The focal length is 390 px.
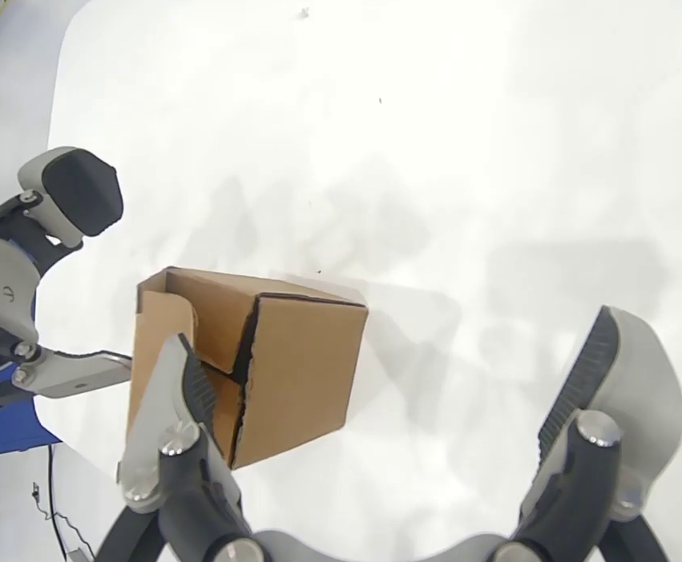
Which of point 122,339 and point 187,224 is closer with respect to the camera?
point 187,224

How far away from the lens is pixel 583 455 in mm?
66

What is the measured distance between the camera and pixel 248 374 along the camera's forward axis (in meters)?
0.156

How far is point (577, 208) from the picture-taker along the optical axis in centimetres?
16.4

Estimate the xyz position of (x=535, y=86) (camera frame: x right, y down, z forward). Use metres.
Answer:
(0.094, -0.092, 0.181)

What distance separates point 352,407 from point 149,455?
0.514 ft

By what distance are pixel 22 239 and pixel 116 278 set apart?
0.715 ft

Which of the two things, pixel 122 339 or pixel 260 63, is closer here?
pixel 260 63

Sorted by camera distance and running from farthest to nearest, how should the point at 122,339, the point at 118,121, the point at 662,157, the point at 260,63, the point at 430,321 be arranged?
the point at 118,121
the point at 122,339
the point at 260,63
the point at 430,321
the point at 662,157

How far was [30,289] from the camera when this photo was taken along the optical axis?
225 mm

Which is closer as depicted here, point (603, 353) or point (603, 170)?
point (603, 353)

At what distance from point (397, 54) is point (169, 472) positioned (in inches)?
9.52

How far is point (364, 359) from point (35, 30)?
464.5 cm

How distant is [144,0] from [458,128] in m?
0.448

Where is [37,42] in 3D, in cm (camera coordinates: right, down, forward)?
(-249.6, -196.8, 332.1)

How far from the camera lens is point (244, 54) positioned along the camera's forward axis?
32.7 centimetres

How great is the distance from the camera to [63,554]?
228.9 cm

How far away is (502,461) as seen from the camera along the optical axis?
0.557 ft

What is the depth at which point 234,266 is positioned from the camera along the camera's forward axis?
306 millimetres

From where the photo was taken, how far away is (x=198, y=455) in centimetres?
7.9

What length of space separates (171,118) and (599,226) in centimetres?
38.1

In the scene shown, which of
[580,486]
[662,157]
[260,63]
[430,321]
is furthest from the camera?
[260,63]

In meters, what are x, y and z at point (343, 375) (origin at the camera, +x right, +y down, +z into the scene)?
(0.004, 0.053, 0.214)
